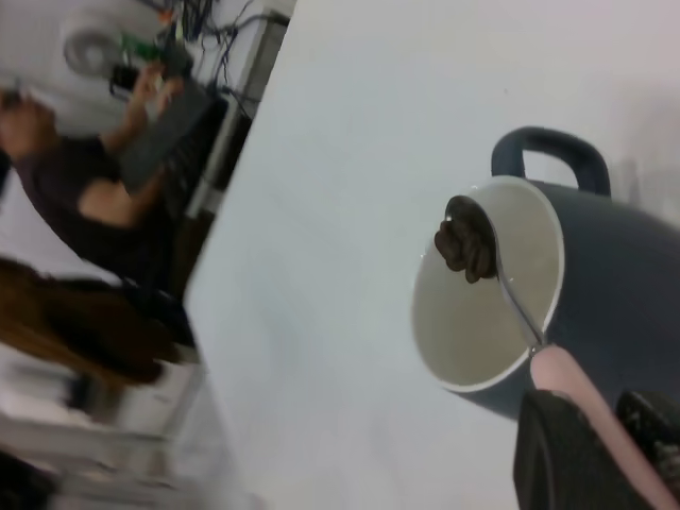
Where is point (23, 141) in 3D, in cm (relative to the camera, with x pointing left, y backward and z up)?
(88.0, -185.1, 33.8)

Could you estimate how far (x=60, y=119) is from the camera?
2.475 m

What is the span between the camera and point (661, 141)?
27.9 cm

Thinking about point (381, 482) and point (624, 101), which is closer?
point (624, 101)

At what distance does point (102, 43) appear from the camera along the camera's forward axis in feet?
7.631

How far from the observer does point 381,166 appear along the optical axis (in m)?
0.486

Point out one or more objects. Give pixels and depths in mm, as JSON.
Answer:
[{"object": "seated person", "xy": [73, 181], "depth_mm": 1774}, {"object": "keyboard", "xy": [159, 134], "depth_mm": 1329}]

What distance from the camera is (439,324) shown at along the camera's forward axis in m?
0.243

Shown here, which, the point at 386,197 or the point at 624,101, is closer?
the point at 624,101

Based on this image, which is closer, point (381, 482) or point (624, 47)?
point (624, 47)

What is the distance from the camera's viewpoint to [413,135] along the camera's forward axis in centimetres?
45.7

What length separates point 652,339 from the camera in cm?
20.8

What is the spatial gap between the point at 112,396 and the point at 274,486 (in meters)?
2.820

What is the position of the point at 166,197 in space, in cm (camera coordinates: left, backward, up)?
(33.1, -127.7, 12.6)

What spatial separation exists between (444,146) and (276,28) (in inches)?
32.11

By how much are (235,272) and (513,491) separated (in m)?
0.466

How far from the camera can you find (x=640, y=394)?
0.389ft

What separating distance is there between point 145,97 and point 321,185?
143.7 cm
